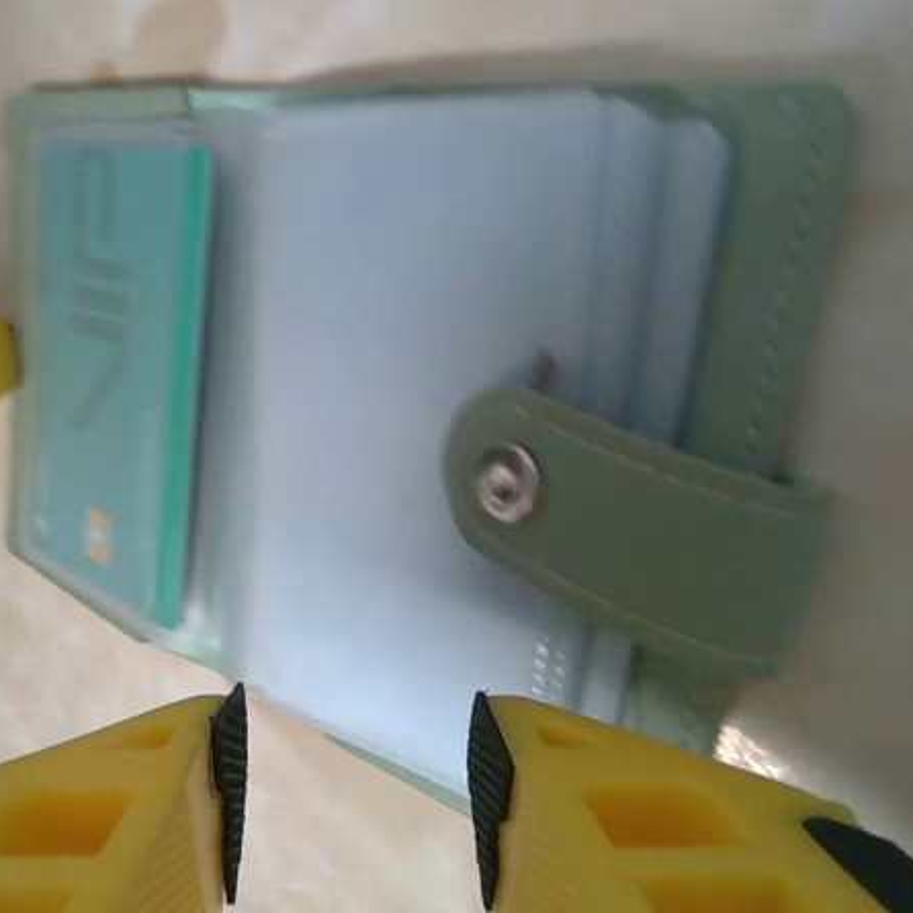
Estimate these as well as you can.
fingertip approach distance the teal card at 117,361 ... 7.1 cm
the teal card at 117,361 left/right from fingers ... Left 4.4 cm
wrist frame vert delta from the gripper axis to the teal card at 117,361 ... Up 1.9 cm
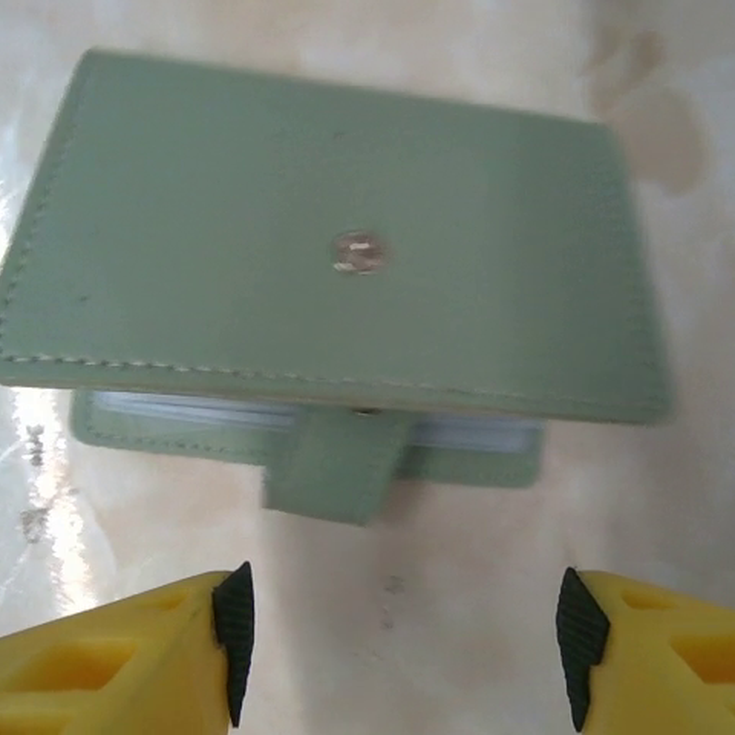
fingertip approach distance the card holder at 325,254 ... 2.6 cm
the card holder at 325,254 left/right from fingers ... Left 1.3 cm
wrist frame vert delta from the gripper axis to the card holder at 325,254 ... Up 4.8 cm
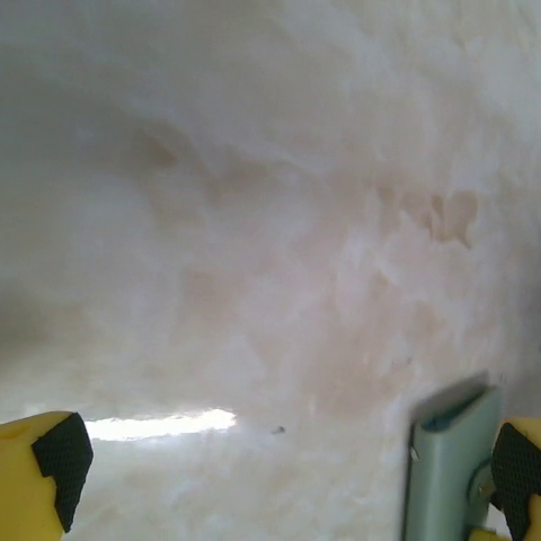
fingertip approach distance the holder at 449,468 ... 9.2 cm
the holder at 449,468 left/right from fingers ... Right 8.3 cm
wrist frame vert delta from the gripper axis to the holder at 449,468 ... Down 11.8 cm
